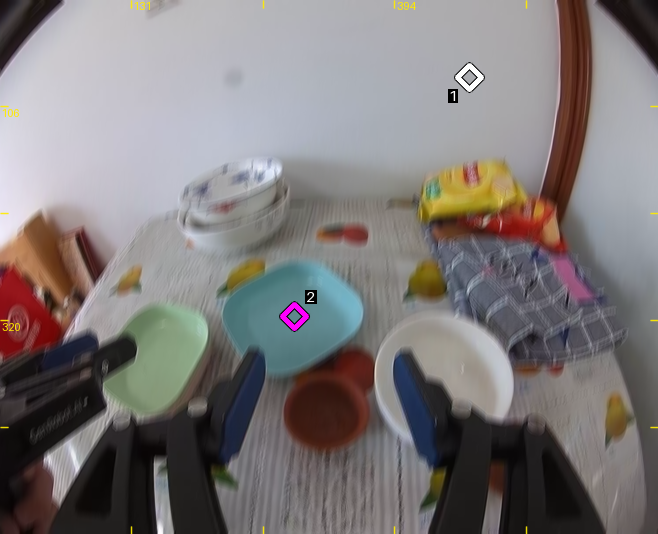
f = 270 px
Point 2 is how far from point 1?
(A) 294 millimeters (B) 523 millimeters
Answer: (B) 523 millimeters
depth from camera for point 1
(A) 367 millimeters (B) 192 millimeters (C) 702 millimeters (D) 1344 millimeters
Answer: (A) 367 millimeters
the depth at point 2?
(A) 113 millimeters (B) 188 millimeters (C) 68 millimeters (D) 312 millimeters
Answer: (D) 312 millimeters
